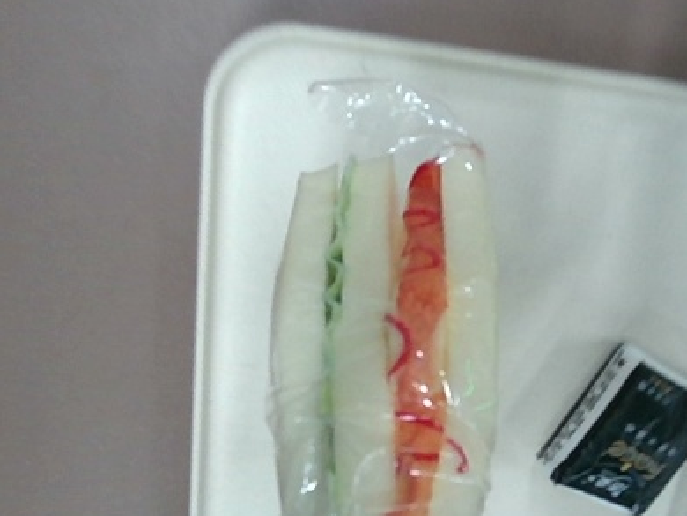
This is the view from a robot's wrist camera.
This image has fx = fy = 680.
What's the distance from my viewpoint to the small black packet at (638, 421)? 306 mm, roughly.
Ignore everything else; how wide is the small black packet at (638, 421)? Around 54 mm, I'd say.
